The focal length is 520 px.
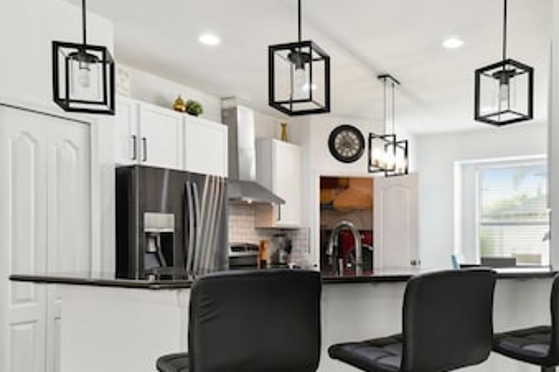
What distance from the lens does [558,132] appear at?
2544mm

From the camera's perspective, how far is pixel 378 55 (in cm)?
446

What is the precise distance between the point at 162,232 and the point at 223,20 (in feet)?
5.34

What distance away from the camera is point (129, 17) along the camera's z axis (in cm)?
397

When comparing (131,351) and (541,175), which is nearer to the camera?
(131,351)

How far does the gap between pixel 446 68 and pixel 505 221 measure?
123 inches

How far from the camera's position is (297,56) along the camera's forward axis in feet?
6.88

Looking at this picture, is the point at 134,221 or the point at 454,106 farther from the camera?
the point at 454,106

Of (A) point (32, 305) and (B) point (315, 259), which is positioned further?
(B) point (315, 259)

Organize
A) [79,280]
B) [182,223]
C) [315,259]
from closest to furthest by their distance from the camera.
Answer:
[79,280], [182,223], [315,259]

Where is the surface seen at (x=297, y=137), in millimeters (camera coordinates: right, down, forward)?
(260, -597, 6623)

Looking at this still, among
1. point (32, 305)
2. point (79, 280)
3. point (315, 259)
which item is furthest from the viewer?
point (315, 259)

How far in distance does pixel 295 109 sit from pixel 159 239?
2225 mm

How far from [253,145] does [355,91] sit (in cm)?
129

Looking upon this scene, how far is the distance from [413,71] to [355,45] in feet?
2.92

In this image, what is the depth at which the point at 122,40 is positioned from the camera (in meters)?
4.41

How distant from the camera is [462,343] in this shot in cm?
167

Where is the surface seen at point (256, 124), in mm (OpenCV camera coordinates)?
(-239, -722, 6400)

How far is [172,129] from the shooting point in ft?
15.8

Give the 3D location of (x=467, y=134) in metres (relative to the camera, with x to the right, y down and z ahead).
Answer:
(2.76, -0.76, 7.33)

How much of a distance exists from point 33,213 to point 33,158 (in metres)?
0.34

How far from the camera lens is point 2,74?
11.3 feet

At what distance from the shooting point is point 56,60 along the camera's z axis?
7.68 ft
